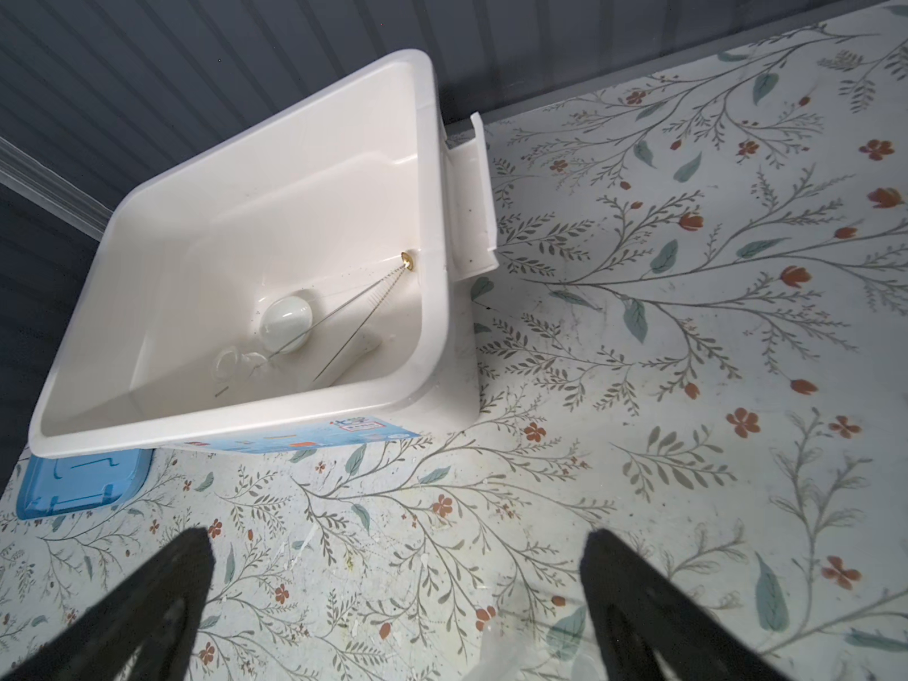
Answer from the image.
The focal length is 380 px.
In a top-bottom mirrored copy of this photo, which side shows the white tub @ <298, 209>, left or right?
left

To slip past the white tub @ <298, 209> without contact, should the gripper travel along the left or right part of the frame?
right

